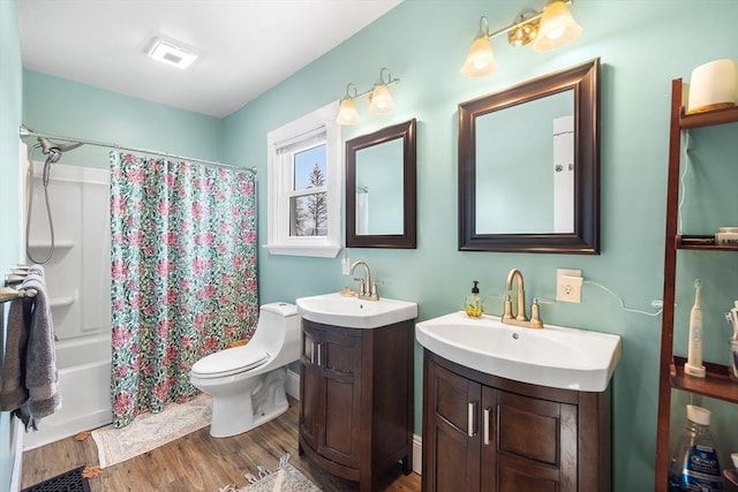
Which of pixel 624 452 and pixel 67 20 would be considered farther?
pixel 67 20

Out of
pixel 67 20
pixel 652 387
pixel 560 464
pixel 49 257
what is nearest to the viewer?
pixel 560 464

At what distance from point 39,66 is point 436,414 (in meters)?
3.70

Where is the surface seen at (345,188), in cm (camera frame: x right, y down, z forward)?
(-16, -39, 225)

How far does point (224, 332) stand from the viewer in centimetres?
283

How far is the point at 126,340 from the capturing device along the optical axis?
2295mm

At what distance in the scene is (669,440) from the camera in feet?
3.23

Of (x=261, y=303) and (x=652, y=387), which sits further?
(x=261, y=303)

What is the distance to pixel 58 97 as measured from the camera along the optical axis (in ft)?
8.90

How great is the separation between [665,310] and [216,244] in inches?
113

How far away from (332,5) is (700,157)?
1874mm

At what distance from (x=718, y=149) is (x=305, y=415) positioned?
206cm

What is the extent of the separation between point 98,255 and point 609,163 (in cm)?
355

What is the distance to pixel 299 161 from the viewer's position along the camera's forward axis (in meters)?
2.80

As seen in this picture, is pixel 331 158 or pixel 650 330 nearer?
pixel 650 330

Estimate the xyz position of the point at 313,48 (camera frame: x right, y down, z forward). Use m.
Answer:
(-0.40, -1.40, 2.33)

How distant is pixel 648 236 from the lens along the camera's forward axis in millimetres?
1145

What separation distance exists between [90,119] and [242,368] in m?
2.59

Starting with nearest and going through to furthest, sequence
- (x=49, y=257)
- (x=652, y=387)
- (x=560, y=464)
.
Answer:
(x=560, y=464), (x=652, y=387), (x=49, y=257)

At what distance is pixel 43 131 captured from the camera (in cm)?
264

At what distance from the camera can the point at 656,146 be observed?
1126mm

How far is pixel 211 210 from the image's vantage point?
2799 millimetres

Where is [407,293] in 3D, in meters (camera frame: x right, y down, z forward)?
(0.22, 0.27, 1.89)
